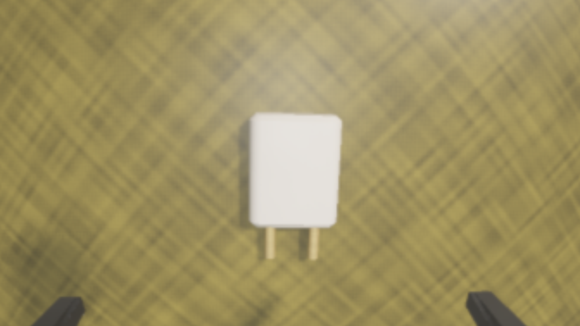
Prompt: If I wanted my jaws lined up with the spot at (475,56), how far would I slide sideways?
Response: 8.9 cm to the right

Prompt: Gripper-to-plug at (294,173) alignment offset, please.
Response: 0.8 cm to the right, then 0.0 cm up

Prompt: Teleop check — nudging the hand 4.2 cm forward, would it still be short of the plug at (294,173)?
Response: Yes

